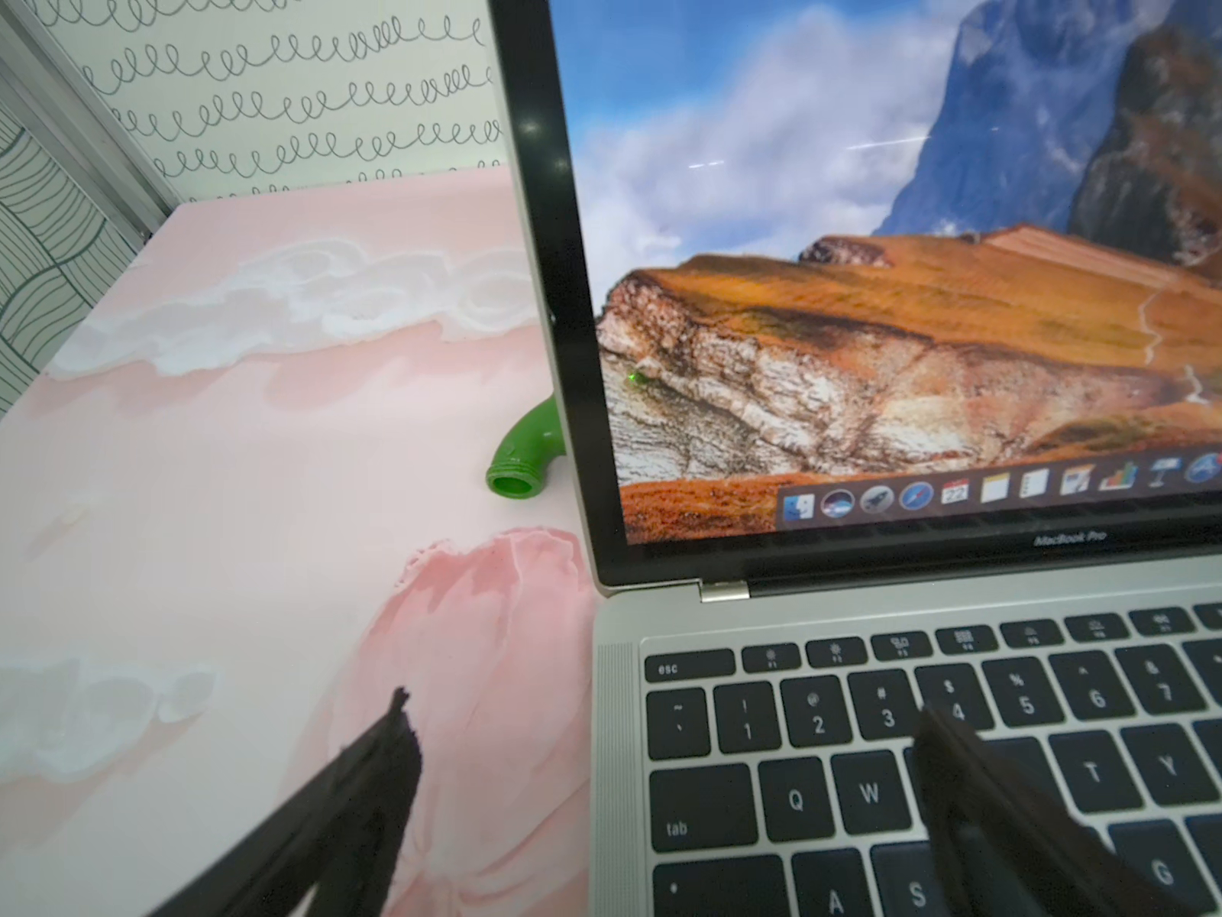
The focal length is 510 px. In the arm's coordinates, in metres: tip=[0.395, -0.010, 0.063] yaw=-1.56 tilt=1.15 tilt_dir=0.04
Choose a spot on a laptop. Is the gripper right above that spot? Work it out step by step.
Laptop: pixel (973, 275)
Spot straight below the gripper: (680, 782)
Error right in the picture ≈ 0.073 m
Error up in the picture ≈ 0.080 m
Picture right, in the arm's axes = (cos(yaw), sin(yaw)) = (cos(-1.56), sin(-1.56)) = (0.011, -1.000)
Picture up, in the arm's axes = (-sin(yaw), cos(yaw)) = (1.000, 0.011)
Move = error right × picture right + error up × picture up = 0.073 × (0.011, -1.000) + 0.080 × (1.000, 0.011) = (0.081, -0.072) m
New position = tip + move = (0.395, -0.010) + (0.081, -0.072) = (0.476, -0.082) m
Distance to move = √(0.081² + (-0.072)²) = 0.108 m
Lined up (within 0.02 m)? 0.108 ≥ 0.02, so no
